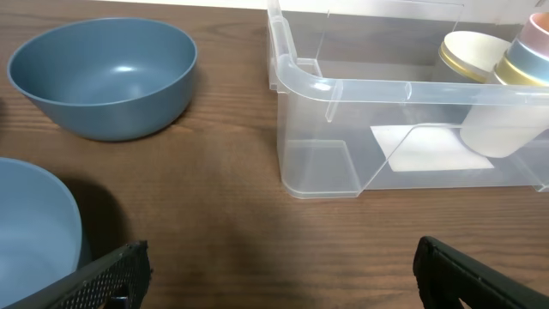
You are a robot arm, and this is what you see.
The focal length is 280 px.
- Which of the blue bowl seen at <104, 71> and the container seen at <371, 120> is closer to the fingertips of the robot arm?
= container
